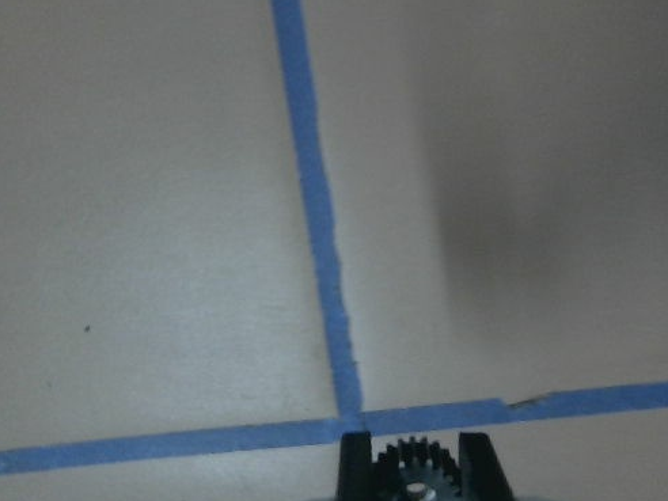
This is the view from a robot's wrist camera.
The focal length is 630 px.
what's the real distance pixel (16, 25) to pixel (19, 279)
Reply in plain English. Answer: approx 90 millimeters
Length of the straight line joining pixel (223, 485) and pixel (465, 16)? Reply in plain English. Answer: They're about 191 millimeters apart.
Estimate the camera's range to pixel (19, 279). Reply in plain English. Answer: Depth: 240 millimeters.
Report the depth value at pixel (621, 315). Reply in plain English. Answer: It's 215 millimeters away.
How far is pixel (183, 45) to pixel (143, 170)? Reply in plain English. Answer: I'd say 45 millimeters.
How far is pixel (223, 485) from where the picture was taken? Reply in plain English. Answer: Roughly 245 millimeters from the viewpoint.
